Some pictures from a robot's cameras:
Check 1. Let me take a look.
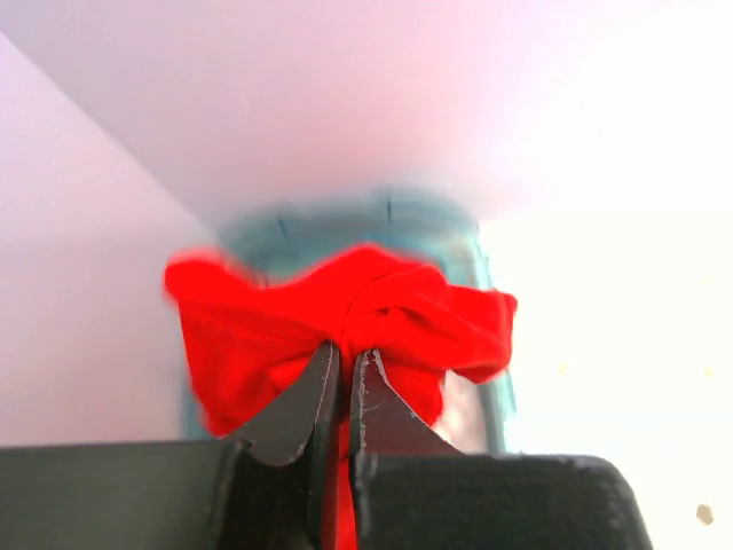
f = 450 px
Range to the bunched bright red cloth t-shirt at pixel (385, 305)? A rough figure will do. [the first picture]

13 cm

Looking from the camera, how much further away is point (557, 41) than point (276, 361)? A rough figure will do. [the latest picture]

12 cm

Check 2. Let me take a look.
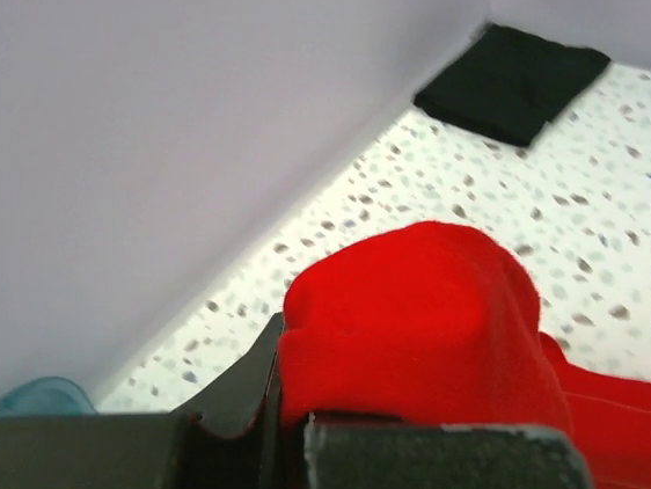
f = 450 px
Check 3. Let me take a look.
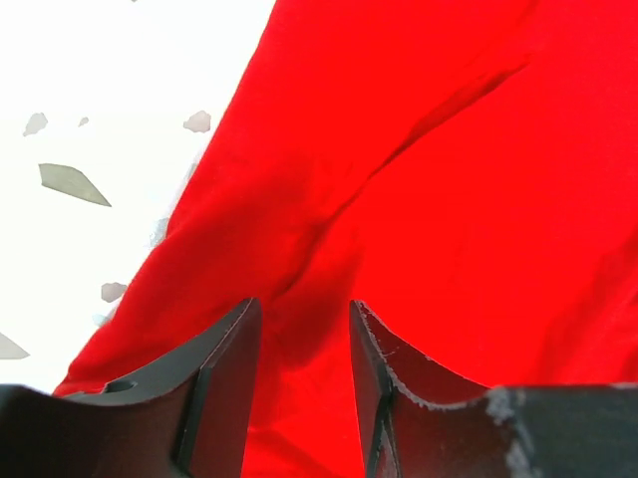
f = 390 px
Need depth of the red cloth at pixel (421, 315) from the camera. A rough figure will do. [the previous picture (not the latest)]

8 cm

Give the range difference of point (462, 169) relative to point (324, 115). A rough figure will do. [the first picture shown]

6 cm

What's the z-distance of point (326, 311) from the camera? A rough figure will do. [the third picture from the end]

13 cm

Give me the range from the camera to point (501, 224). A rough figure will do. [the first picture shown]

44 cm

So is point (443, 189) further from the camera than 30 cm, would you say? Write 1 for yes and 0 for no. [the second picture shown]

1

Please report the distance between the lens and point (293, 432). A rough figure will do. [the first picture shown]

8 cm

